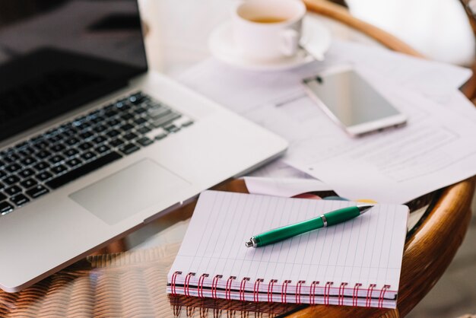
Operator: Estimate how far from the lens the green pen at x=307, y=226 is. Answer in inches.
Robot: approx. 37.0 in
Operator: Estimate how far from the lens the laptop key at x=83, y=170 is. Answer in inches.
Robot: approx. 41.9 in
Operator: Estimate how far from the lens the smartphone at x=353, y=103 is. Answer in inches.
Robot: approx. 44.8 in
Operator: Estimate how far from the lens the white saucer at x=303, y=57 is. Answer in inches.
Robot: approx. 48.7 in
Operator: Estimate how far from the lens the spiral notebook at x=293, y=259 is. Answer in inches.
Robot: approx. 36.0 in
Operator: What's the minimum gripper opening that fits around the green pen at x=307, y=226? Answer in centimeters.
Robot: approx. 1.1 cm
